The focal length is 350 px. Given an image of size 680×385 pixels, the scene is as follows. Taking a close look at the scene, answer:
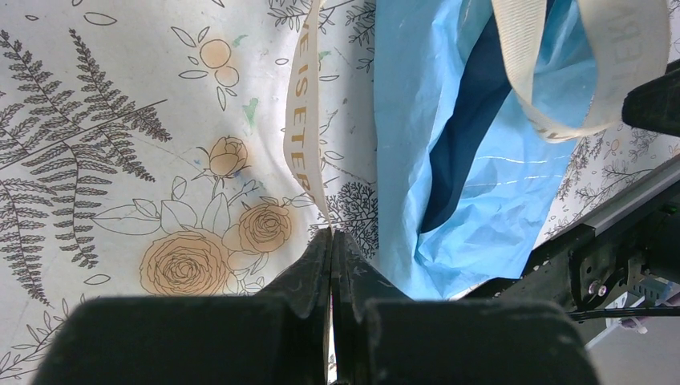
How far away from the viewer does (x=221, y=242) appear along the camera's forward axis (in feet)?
0.544

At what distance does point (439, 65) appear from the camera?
12.5 cm

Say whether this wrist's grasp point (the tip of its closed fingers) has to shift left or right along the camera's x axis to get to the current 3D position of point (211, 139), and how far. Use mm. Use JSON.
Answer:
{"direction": "left", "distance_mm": 56}

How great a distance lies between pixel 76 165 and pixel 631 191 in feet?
1.277

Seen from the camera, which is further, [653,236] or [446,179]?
[653,236]

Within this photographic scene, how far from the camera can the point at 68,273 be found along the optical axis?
143 mm

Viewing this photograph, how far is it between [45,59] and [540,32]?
178mm

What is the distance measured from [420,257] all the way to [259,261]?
0.080 m

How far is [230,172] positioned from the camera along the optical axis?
0.159 m

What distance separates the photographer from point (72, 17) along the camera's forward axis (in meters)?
0.124

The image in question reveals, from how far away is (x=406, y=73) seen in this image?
0.134 meters

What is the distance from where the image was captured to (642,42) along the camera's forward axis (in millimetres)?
129

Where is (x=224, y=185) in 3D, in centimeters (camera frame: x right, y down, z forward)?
(-5.4, -0.5, 16.0)

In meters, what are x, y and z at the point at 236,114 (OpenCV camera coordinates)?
(-0.047, -0.037, 0.154)

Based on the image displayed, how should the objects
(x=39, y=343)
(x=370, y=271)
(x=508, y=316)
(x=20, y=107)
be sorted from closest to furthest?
(x=508, y=316) < (x=370, y=271) < (x=20, y=107) < (x=39, y=343)

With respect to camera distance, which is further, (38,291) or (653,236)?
(653,236)

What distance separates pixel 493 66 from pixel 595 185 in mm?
201

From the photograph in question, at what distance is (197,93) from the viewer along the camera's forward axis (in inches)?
5.75

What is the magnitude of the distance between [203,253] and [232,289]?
0.082 ft

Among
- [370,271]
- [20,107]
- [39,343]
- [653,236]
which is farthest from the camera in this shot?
[653,236]

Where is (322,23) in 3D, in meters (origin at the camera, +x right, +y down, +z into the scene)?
(-0.009, -0.080, 0.159)

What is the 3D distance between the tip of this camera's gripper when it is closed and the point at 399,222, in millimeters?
28

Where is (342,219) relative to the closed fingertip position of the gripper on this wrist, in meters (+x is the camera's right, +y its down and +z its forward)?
(0.003, -0.006, 0.039)

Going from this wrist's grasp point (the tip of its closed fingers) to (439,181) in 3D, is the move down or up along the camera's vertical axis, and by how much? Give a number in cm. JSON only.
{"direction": "up", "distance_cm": 2.5}

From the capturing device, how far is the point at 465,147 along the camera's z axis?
139mm

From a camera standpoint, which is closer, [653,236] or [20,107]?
[20,107]

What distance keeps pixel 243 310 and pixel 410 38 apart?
12.7cm
